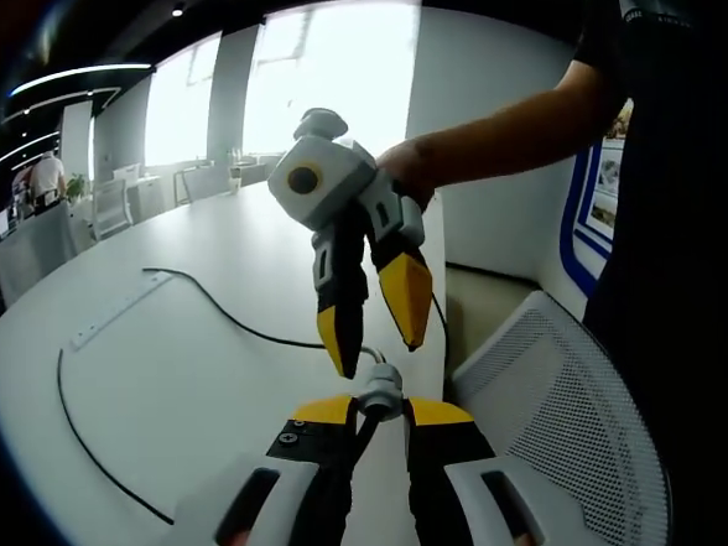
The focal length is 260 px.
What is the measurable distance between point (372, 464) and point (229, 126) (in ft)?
11.874

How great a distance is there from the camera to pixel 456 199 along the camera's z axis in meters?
2.185

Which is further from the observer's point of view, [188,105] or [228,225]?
[188,105]

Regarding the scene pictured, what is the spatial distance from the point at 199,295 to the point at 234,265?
5.16 inches

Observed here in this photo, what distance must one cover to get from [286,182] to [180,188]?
364.5 centimetres

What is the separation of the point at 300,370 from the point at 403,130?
8.017 ft

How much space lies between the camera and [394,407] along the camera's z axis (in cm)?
11.0

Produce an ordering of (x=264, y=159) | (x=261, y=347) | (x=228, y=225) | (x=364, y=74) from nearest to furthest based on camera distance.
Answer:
(x=261, y=347) < (x=228, y=225) < (x=364, y=74) < (x=264, y=159)

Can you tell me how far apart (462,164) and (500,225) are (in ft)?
7.287

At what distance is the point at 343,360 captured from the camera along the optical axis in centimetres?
15.2

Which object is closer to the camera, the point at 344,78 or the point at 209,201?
the point at 209,201

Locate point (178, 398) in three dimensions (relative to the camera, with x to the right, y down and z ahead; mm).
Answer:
(-230, 149, 234)

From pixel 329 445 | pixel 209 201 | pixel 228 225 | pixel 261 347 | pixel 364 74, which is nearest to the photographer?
pixel 329 445

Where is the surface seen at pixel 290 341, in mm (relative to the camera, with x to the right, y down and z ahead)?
(-106, 97, 357)

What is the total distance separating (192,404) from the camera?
233 mm

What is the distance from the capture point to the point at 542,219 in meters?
1.954

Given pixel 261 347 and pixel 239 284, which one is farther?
pixel 239 284

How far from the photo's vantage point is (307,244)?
0.688m

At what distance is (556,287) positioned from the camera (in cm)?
180.1

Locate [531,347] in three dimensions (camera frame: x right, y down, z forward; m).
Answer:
(0.173, 0.076, 0.223)

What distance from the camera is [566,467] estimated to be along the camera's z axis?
117 millimetres

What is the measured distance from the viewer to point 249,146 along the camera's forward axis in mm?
2721

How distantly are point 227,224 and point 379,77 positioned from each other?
2193mm
